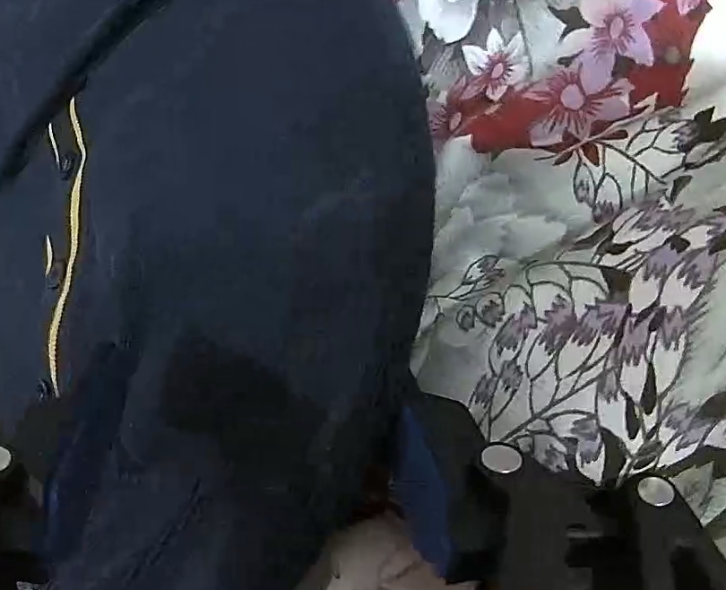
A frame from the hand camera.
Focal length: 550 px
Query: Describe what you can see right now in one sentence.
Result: A dark navy garment with small dark buttons and yellow trim lies on a white fabric printed with flowers, with black and blue gripper fingers at the bottom of the view.
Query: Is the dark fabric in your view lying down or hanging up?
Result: It is lying down on the light-coloured fabric.
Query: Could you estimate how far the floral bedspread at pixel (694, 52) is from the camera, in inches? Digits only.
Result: 3.2
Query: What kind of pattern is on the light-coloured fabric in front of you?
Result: A floral print
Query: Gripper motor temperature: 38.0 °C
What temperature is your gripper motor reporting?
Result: 38.0 °C
